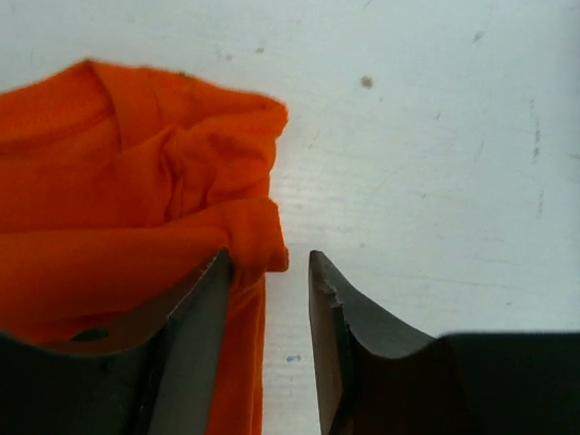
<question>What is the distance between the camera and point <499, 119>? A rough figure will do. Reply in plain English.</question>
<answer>From where the picture was taken, point <499, 119> is about 23 cm away.</answer>
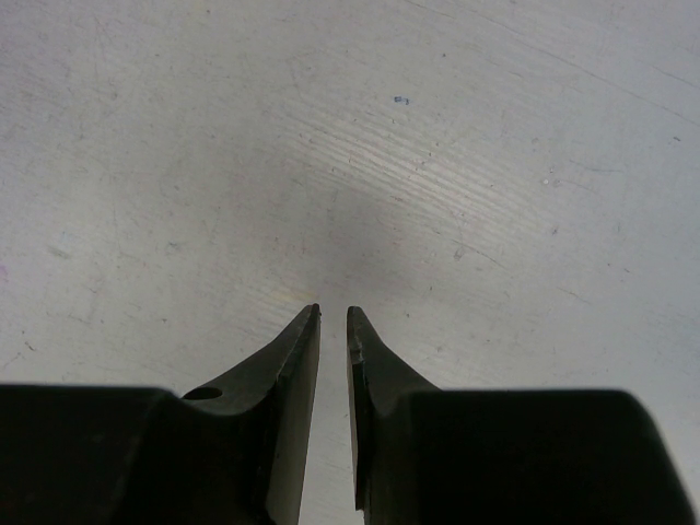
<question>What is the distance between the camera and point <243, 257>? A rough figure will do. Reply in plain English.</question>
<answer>From where the picture was taken, point <243, 257> is about 21 cm away.</answer>
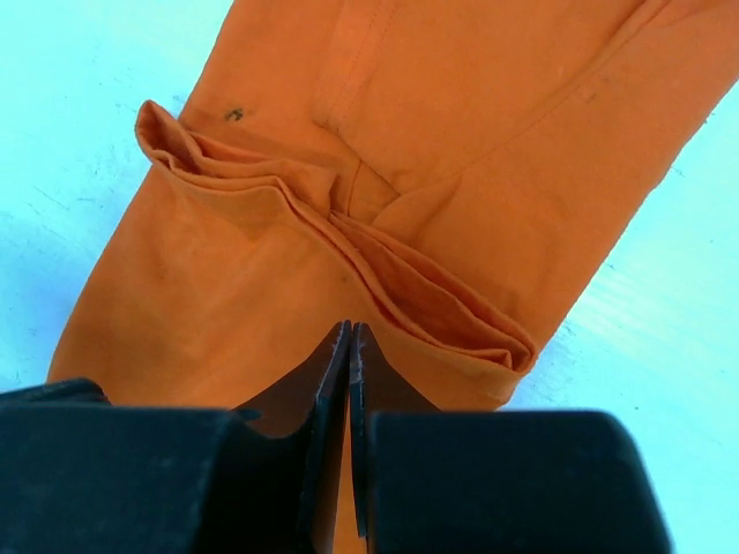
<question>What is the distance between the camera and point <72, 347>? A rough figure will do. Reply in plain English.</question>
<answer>From where the picture was taken, point <72, 347> is about 24 cm away.</answer>
